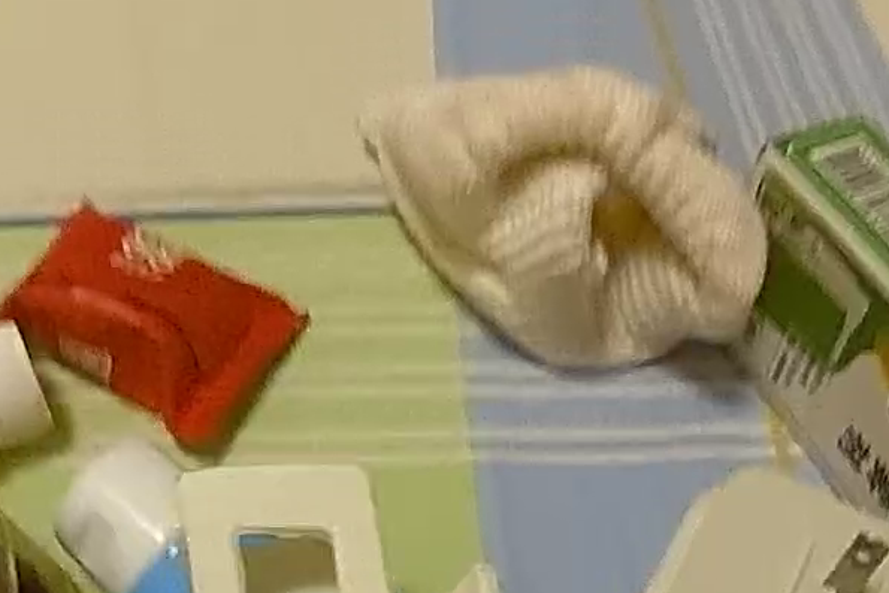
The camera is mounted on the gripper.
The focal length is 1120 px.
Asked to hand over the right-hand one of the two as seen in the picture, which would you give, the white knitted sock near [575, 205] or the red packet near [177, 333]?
the white knitted sock

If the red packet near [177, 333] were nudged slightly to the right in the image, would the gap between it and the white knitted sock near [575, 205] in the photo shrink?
yes

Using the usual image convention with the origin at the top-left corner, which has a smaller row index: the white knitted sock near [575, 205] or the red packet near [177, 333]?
the white knitted sock

